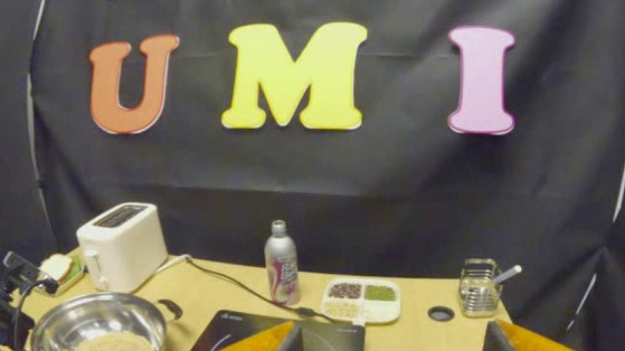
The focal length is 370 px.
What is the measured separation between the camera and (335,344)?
0.502 meters

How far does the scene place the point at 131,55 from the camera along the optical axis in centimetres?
93.3

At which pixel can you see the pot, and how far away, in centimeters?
[101,340], 51.1 centimeters

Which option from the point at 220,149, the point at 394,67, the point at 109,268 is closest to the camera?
the point at 109,268

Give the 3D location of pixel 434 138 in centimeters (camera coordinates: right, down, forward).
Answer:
(28.0, -10.1, 80.5)

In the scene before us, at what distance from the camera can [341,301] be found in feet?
2.237

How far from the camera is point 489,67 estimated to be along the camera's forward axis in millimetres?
735

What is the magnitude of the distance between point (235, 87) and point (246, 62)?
3.12 inches

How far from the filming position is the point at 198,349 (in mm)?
506

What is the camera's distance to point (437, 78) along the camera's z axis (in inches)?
30.88

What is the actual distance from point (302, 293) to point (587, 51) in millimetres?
943

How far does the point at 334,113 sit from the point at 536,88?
0.495m

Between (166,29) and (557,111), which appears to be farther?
(166,29)

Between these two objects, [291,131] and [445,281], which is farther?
[291,131]

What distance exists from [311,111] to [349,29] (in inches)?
9.76

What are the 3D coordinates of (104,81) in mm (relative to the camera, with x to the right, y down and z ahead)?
(-663, -330, 957)

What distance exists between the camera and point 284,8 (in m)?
0.845

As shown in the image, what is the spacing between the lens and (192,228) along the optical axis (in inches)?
38.72
